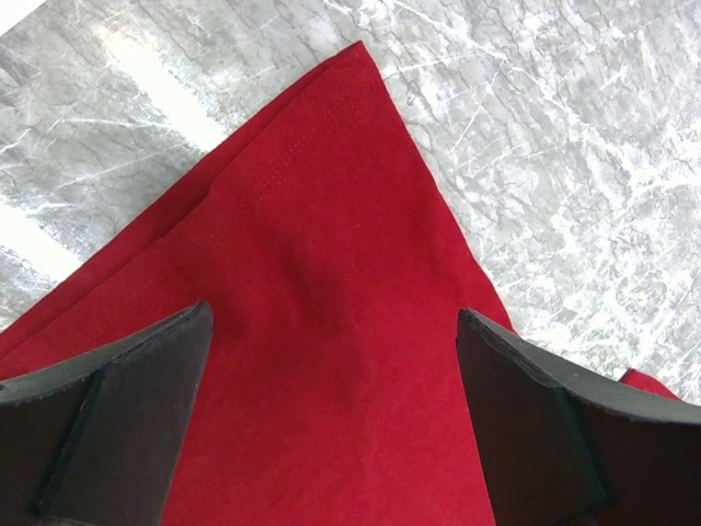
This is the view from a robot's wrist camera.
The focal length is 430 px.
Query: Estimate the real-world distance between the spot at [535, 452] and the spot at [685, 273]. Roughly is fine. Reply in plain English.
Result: Measured in 3D, the distance from the spot at [535, 452] to the spot at [685, 273] is 41 cm.
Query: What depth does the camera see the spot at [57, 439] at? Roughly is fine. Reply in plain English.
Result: From the lens, the spot at [57, 439] is about 7 cm away.
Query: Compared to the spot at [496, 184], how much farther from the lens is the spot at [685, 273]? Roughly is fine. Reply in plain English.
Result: The spot at [685, 273] is more remote from the camera than the spot at [496, 184] by 11 cm.
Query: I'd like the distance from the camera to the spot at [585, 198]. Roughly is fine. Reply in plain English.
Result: The depth at the spot at [585, 198] is 32 cm.
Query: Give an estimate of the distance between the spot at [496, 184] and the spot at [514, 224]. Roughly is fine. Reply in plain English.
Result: distance from the spot at [496, 184] to the spot at [514, 224] is roughly 3 cm
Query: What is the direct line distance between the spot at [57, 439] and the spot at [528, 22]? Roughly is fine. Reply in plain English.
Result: A straight line from the spot at [57, 439] to the spot at [528, 22] would be 31 cm long.
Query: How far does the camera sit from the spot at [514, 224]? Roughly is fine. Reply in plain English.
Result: The range from the camera to the spot at [514, 224] is 30 cm.
